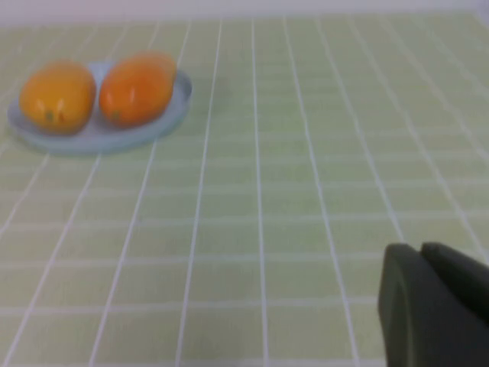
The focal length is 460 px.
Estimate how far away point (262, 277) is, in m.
0.29
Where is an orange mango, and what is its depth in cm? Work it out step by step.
Pixel: (56, 99)
Edge pixels: (23, 86), (92, 105)
Size in the image = √((92 − 23)² + (105 − 86)²) = 72 px
Real size ≈ 6.1 cm
Distance from the camera = focal length × real size ÷ size in the image = 460 × 6.1 ÷ 72 = 39.0 cm
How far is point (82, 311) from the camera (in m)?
0.27
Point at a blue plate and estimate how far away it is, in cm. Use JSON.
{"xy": [99, 137], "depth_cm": 38.8}
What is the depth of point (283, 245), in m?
0.31
